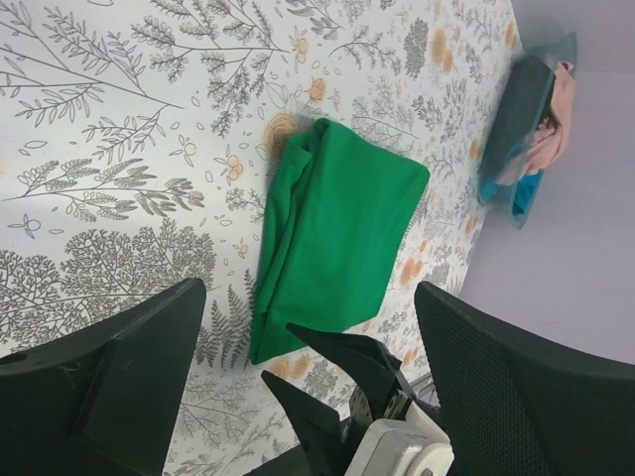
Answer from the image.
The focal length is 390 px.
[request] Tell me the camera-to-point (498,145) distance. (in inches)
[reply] 28.6
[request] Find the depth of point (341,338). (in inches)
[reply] 13.1
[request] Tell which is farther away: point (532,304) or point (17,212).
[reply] point (532,304)
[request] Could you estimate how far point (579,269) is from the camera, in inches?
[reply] 32.1
